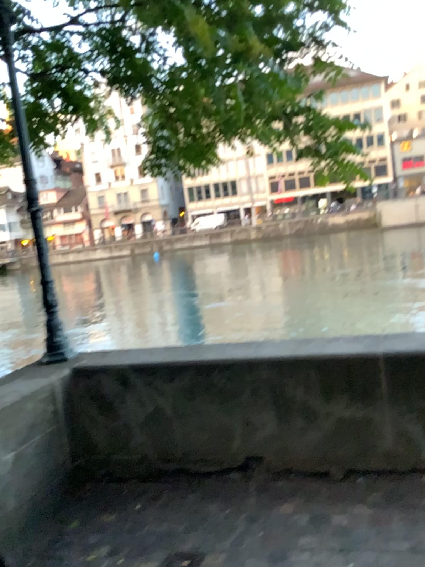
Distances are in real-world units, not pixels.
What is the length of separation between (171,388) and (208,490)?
64cm

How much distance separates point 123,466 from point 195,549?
1.04 metres

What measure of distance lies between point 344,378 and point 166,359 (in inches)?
44.3

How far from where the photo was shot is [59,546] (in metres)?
3.04

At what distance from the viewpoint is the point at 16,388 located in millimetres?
3160

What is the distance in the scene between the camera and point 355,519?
9.10ft

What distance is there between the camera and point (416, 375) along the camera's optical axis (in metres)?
3.02

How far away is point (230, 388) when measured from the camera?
340 centimetres

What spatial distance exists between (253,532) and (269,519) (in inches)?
5.2

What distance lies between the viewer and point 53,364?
369 cm

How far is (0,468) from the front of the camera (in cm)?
294

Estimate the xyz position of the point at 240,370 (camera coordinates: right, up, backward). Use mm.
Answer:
(167, -515, -3356)

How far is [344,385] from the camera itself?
3.17 m

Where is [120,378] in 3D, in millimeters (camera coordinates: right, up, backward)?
(-590, -607, -3628)

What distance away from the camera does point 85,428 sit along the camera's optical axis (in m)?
3.69

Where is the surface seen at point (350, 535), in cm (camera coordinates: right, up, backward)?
(64, -118, -265)
